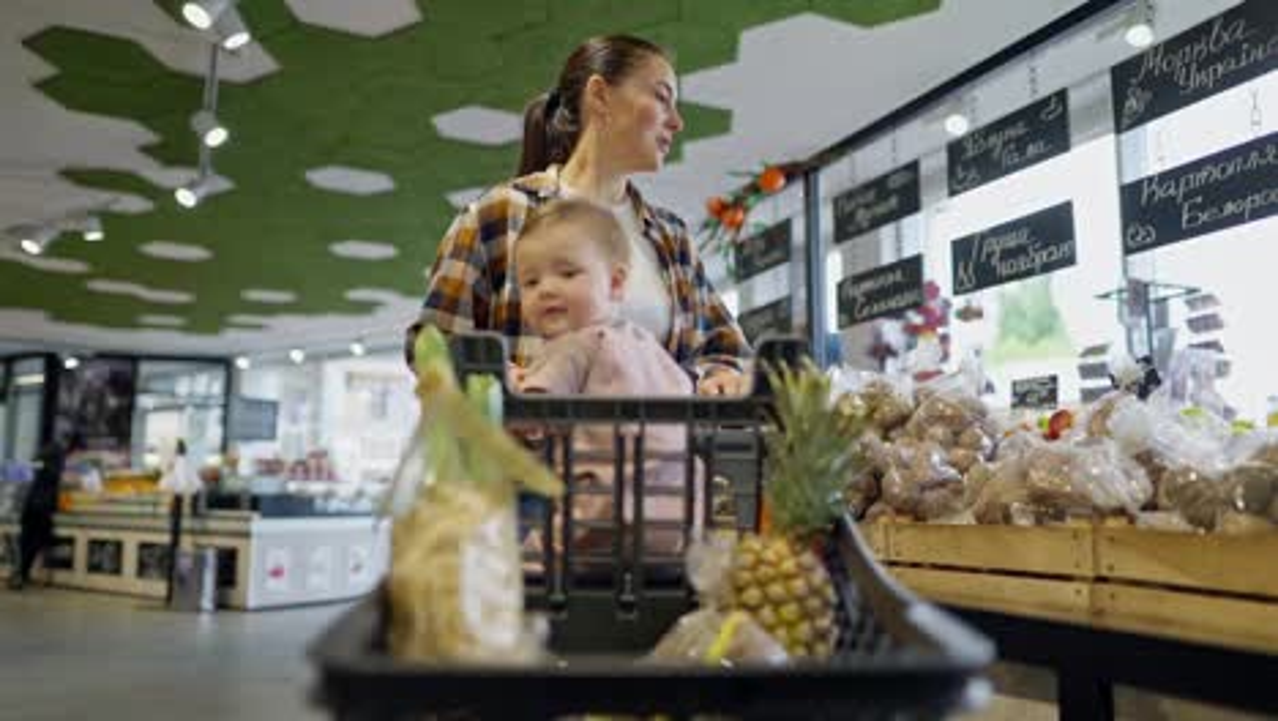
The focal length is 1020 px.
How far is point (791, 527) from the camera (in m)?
0.863
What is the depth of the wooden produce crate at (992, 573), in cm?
160.1
